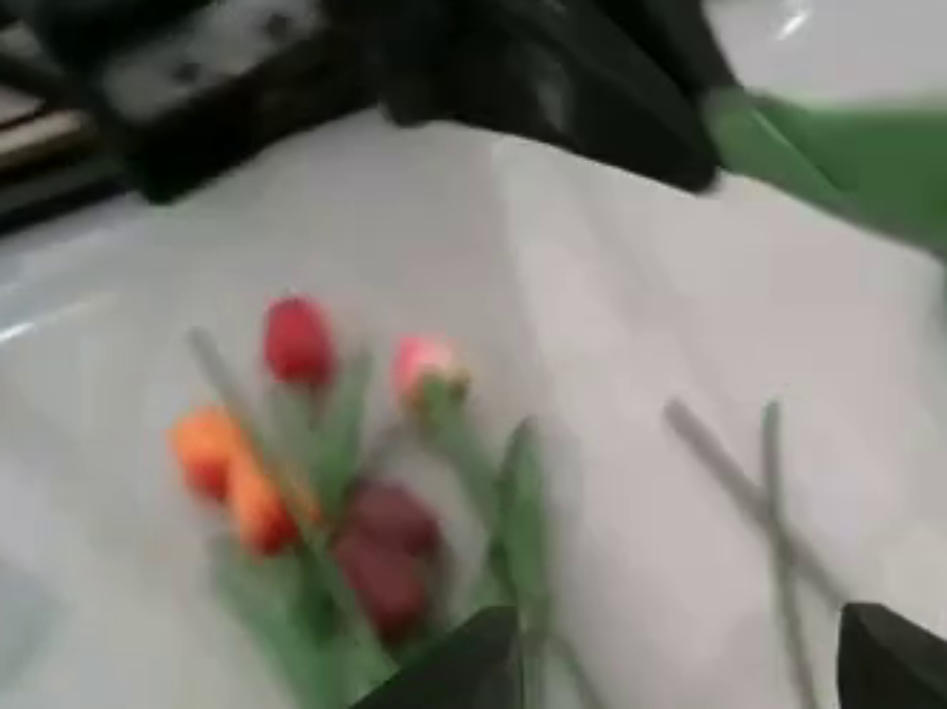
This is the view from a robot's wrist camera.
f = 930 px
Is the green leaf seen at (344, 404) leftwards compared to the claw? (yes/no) Yes.
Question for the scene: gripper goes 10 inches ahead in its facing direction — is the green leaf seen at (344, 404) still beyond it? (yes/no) Yes.
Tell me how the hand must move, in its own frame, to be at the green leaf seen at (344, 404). 5.2 inches left; 2.3 inches down; 12.9 inches forward.
